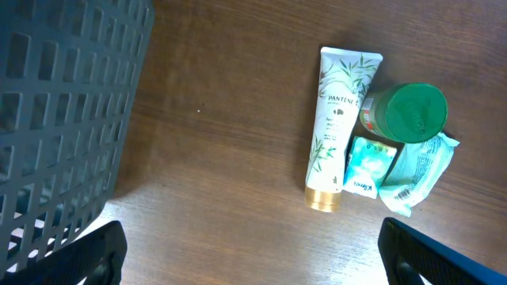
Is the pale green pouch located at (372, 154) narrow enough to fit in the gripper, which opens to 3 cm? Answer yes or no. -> no
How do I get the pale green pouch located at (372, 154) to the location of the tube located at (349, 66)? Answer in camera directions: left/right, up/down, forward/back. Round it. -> 3 cm to the left, 11 cm up and 1 cm back
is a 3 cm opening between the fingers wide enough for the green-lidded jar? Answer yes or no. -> no
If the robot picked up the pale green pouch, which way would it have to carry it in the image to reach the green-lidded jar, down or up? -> up
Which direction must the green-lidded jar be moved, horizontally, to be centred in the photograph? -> left
